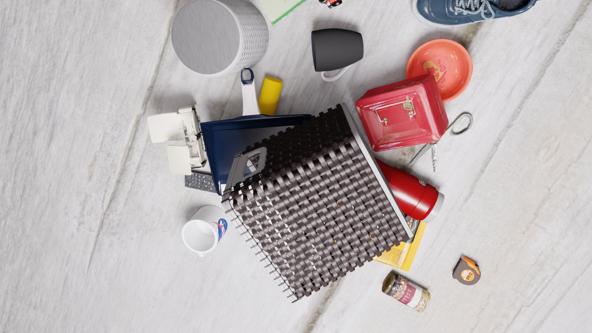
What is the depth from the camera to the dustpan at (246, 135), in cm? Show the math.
Edges: (218, 194), (309, 114)
Actual size parallel to the image plane ~ 26.2 cm
Size in pixels = sqrt((309 - 218)**2 + (194 - 114)**2) = 121 px
Focal length ~ 420 px
Distance from the camera = focal length * actual size / size in pixels = 420 * 26.2 / 121 = 90.9 cm
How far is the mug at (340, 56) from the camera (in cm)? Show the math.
Edges: (333, 28), (333, 81)
Actual size parallel to the image plane ~ 11.1 cm
Size in pixels = 81 - 28 = 53 px
Distance from the camera = focal length * actual size / size in pixels = 420 * 11.1 / 53 = 88.0 cm
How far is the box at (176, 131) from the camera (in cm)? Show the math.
Edges: (172, 112), (188, 175)
Actual size parallel to the image plane ~ 14.4 cm
Size in pixels = sqrt((188 - 172)**2 + (175 - 112)**2) = 65 px
Distance from the camera = focal length * actual size / size in pixels = 420 * 14.4 / 65 = 93.0 cm
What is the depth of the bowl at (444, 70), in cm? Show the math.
Edges: (415, 49), (468, 84)
Actual size parallel to the image plane ~ 13.1 cm
Size in pixels = sqrt((468 - 415)**2 + (84 - 49)**2) = 64 px
Distance from the camera = focal length * actual size / size in pixels = 420 * 13.1 / 64 = 86.0 cm
